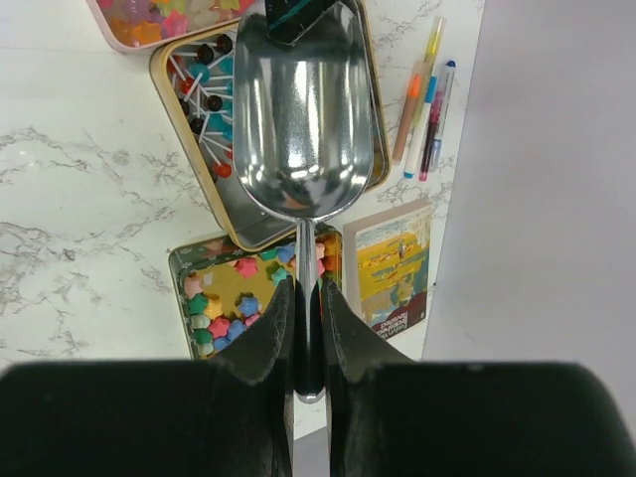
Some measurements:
Operator: Estimate the camera's range to the spot at (394, 95).
[a] 23.8 centimeters
[b] 157.9 centimeters
[c] 44.7 centimeters
[d] 84.0 centimeters
Robot: c
Operator: Is the spot at (270, 427) out past 12 centimeters from the camera?
[a] No
[b] Yes
Robot: a
Operator: What's the distance from my viewpoint to the spot at (152, 129)?
[a] 33.2 centimeters
[b] 231.6 centimeters
[c] 121.2 centimeters
[d] 63.5 centimeters
Robot: a
Operator: What's the camera depth reading for the spot at (544, 76)?
[a] 41.8 centimeters
[b] 60.8 centimeters
Robot: a
Operator: Estimate how far from the lens the spot at (431, 212) is.
[a] 52.0 centimeters
[b] 28.9 centimeters
[c] 168.2 centimeters
[d] 93.5 centimeters
Robot: a
